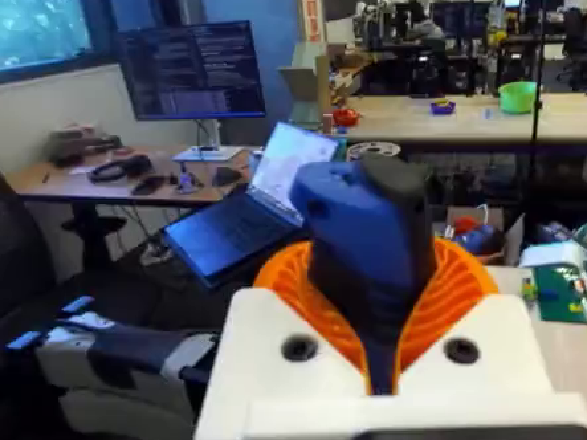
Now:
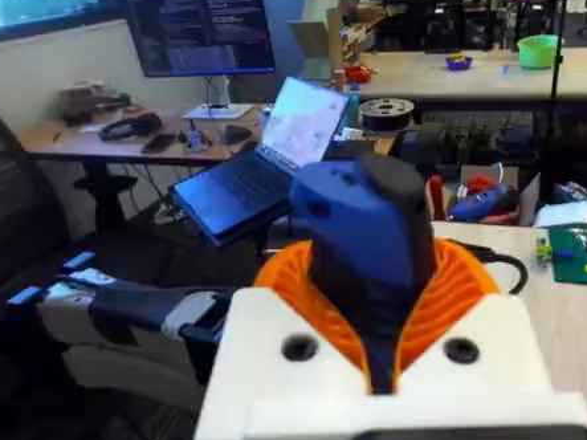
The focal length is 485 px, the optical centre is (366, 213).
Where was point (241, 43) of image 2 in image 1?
[233, 88]
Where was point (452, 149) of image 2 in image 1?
[438, 190]
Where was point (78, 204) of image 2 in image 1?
[65, 246]
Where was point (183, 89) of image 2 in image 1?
[174, 132]
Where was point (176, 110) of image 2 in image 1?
[167, 152]
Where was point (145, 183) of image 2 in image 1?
[133, 224]
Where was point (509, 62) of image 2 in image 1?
[491, 107]
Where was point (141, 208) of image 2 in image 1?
[127, 249]
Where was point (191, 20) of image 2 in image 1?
[184, 66]
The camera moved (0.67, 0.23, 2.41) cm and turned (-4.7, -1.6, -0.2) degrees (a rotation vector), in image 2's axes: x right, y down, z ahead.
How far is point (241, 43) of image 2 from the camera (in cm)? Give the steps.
Match in image 1: (233, 88)
Lens distortion: small
With the camera's turn undone = (233, 88) rotated by (4.7, 1.6, 0.2) degrees = (245, 45)
Disparity in x = 245 − 241 = 4 px, too small to triangulate
Estimated depth ≈ 181.3 cm
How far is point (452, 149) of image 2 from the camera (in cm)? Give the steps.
Match in image 1: (438, 190)
Lens distortion: small
With the camera's turn undone = (438, 190) rotated by (4.7, 1.6, 0.2) degrees = (453, 150)
Disparity in x = 453 − 452 = 1 px, too small to triangulate
Estimated depth ≈ 246.6 cm
